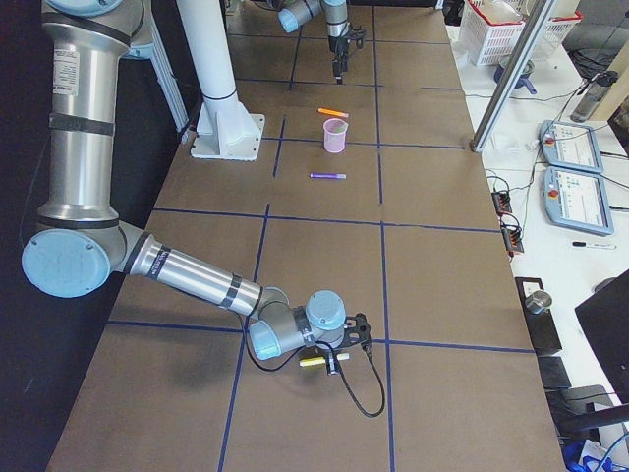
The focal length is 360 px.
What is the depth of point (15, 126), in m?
0.753
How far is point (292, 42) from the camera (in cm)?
190.9
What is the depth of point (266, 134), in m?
1.495
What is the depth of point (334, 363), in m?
0.866
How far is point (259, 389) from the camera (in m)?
0.937
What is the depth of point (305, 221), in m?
1.238
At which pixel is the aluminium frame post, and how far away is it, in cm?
(536, 16), 102.8 cm
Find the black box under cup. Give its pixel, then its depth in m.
(542, 327), 1.067 m
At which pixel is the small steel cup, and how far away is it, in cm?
(538, 301), 108.3 cm
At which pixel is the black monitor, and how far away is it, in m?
(603, 317), 0.910 m
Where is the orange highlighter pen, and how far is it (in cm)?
(341, 114), 157.2 cm
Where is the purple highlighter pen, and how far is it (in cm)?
(314, 174), 136.4 cm
